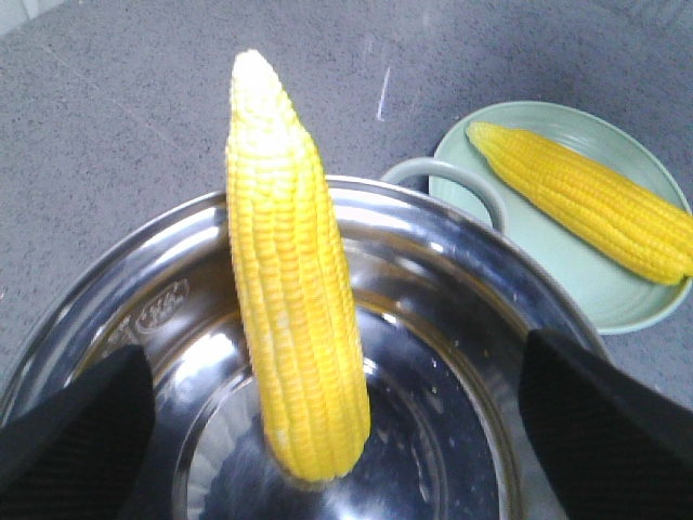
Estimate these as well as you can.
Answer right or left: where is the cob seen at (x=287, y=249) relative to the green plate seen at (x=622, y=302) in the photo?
left

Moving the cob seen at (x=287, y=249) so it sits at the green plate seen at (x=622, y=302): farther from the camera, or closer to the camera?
farther

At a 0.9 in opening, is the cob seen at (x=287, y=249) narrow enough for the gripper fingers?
no

